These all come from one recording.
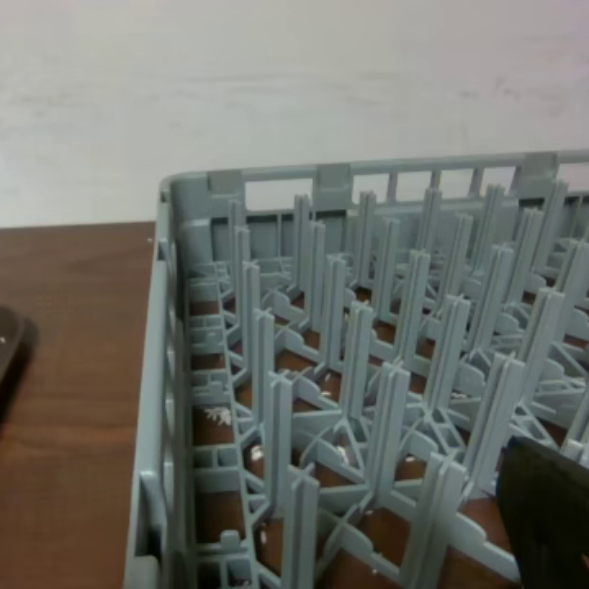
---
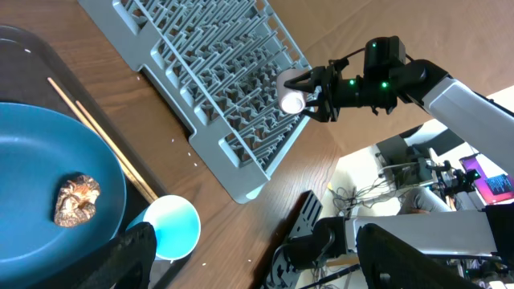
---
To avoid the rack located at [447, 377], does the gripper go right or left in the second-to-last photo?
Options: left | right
left

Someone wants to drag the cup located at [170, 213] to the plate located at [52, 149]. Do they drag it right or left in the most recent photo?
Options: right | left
left

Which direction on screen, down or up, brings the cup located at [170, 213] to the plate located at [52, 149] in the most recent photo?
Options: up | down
up

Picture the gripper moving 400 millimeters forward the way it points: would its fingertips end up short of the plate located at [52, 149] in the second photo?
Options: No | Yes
No

